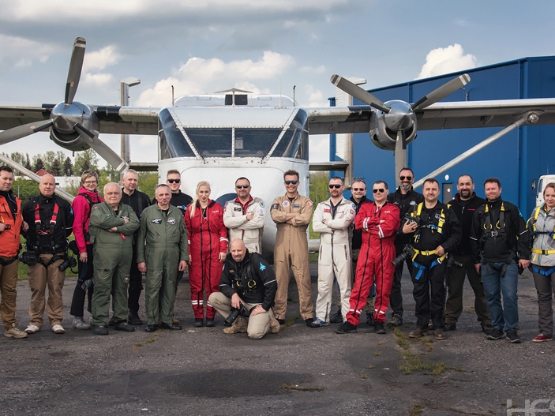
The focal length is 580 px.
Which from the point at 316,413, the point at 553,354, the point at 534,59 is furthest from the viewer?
the point at 534,59

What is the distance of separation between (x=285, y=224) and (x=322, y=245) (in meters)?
0.53

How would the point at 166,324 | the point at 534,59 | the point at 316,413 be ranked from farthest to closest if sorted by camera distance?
1. the point at 534,59
2. the point at 166,324
3. the point at 316,413

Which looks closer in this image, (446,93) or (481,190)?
(446,93)

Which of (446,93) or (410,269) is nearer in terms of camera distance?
(410,269)

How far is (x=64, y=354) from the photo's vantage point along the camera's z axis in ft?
19.4

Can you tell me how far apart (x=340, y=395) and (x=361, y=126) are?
9.23 metres

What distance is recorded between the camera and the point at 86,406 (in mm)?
4373

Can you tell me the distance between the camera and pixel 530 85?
25016 millimetres

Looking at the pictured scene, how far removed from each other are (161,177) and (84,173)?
8.37 ft

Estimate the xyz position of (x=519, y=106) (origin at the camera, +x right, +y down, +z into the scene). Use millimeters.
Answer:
(5057, -2111, 12359)

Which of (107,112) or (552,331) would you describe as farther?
(107,112)

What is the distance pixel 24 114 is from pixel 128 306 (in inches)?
261

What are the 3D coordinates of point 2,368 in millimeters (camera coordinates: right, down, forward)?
(-2574, 1501, 5378)

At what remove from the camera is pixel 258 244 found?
740 centimetres

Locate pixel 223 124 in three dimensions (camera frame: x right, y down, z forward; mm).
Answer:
(-883, -1374, 9543)

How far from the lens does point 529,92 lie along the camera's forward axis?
25047 millimetres

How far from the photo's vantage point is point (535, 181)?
24.8 meters

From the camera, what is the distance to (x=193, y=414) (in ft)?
13.8

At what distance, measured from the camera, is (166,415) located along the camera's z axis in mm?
4185

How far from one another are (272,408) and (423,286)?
9.94 ft

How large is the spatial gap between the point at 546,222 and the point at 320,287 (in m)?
2.66

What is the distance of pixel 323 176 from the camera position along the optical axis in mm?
65021
